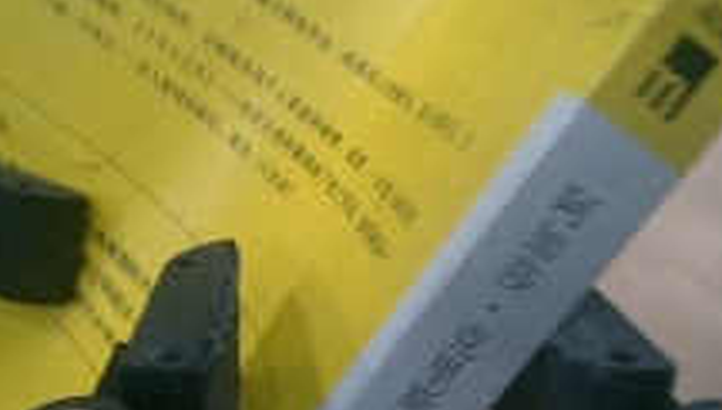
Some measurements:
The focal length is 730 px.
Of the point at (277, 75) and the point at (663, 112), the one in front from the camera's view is the point at (663, 112).
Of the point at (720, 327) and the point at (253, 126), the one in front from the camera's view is the point at (253, 126).
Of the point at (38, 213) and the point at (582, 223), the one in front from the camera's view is the point at (582, 223).
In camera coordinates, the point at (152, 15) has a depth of 5.4 inches.
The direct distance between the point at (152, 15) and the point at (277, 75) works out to 1.1 inches.
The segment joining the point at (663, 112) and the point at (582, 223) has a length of 0.5 inches.
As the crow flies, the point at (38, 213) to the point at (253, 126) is 1.7 inches.
